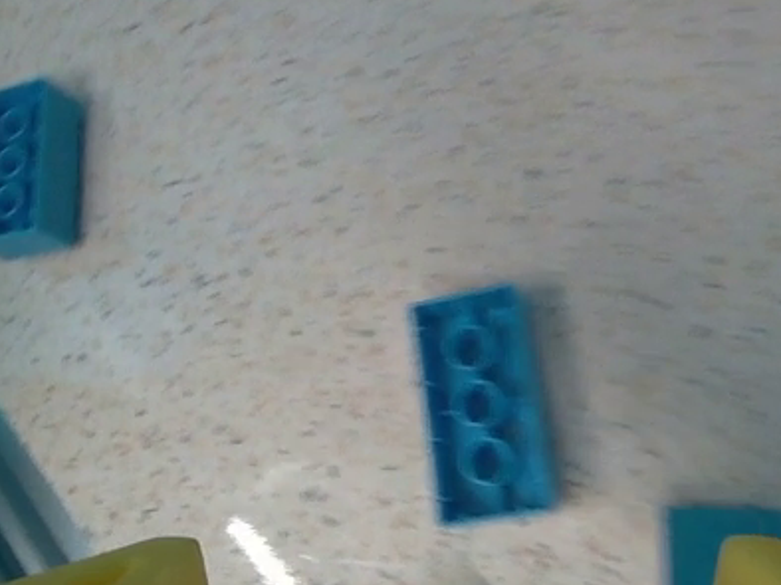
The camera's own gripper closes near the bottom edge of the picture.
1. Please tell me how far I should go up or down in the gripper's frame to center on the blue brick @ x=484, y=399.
The gripper should go 5 centimetres down.
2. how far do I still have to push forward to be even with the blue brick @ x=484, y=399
Around 11 centimetres forward.
